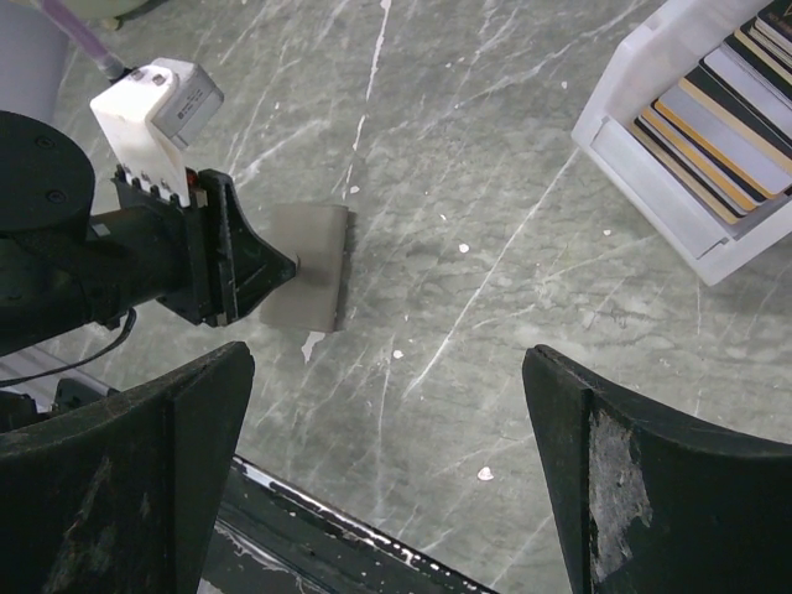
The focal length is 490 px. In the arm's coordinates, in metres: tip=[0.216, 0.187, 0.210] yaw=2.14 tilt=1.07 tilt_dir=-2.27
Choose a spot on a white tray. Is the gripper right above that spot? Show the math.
White tray: pixel (686, 30)
Where the gripper would land: (546, 348)
Gap right in the picture ≈ 0.089 m
Gap up in the picture ≈ 0.164 m
Picture right, in the arm's axes = (cos(yaw), sin(yaw)) = (cos(2.14), sin(2.14)) = (-0.539, 0.842)
Picture up, in the arm's axes = (-sin(yaw), cos(yaw)) = (-0.842, -0.539)
Move = gap right × picture right + gap up × picture up = 0.089 × (-0.539, 0.842) + 0.164 × (-0.842, -0.539) = (-0.186, -0.013) m
Goal = tip + move = (0.216, 0.187) + (-0.186, -0.013) = (0.030, 0.174) m
Length of the move = √((-0.186)² + (-0.013)²) = 0.186 m
Lined up (within 0.02 m)? 0.186 ≥ 0.02, so no
